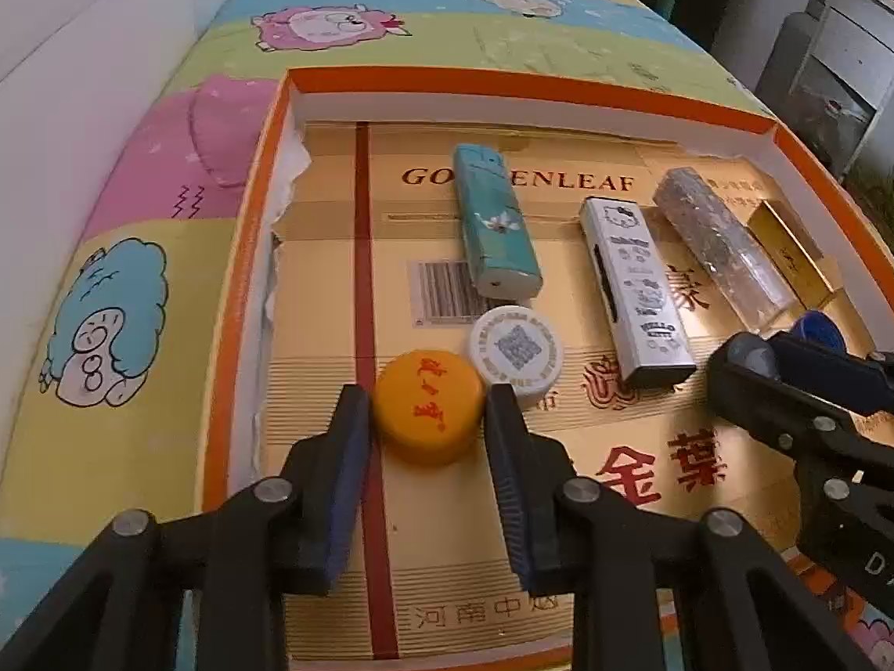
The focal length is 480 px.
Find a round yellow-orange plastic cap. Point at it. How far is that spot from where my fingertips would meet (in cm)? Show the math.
Where the fingertips would meet: pixel (429, 399), depth ~ 13.1 cm
Round yellow-orange plastic cap: pixel (429, 393), depth ~ 12.2 cm
Forward = object depth - fingertip depth = 12.2 - 13.1 = -0.9 cm
Right of the fingertips ~ 0.0 cm
Down from the fingertips ~ -0.4 cm
Straight-line distance = sqrt(forward**2 + right**2 + down**2) = sqrt((-0.9)**2 + 0.0**2 + (-0.4)**2) = 1.0 cm
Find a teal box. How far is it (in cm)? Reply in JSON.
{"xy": [495, 231], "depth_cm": 16.1}
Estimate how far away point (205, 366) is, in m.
0.139
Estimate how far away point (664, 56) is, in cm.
37.3
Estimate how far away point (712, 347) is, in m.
0.156
